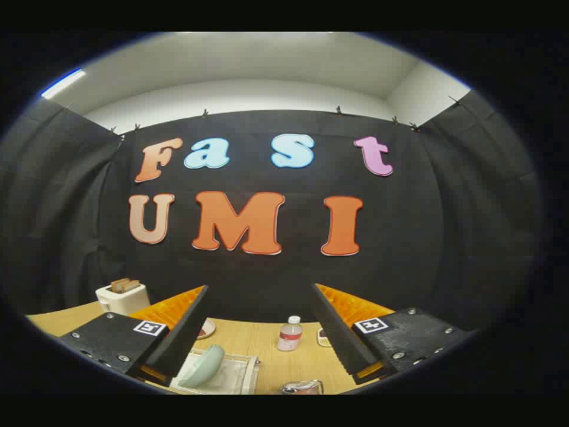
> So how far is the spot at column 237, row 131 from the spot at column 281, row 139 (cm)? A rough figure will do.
~20 centimetres
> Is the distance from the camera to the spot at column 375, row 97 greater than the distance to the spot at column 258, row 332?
yep
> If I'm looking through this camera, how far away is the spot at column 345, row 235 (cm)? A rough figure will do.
~70 centimetres
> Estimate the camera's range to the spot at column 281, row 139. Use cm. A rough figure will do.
~76 centimetres
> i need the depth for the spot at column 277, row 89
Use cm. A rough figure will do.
~128 centimetres
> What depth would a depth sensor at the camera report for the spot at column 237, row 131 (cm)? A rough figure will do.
~77 centimetres
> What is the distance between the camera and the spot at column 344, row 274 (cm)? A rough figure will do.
~67 centimetres
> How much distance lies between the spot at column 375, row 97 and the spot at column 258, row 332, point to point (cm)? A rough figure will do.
~222 centimetres
